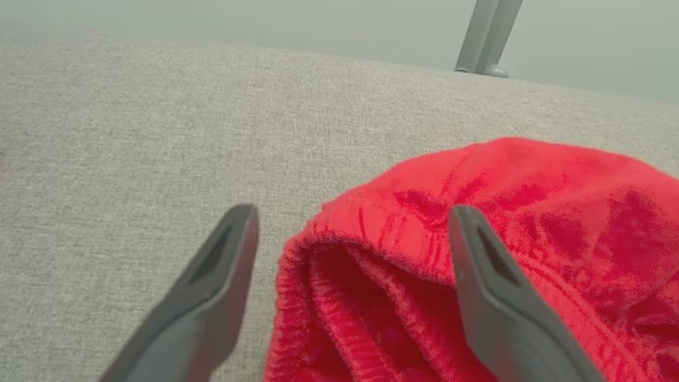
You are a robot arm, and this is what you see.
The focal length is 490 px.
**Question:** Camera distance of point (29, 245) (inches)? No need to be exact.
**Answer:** around 7 in

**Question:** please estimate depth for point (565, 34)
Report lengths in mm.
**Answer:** around 680 mm

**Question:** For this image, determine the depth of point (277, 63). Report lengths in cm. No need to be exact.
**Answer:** around 34 cm

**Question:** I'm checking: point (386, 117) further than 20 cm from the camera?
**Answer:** yes

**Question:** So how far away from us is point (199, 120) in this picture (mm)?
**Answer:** around 263 mm

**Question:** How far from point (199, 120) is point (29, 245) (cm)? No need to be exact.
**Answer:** around 11 cm

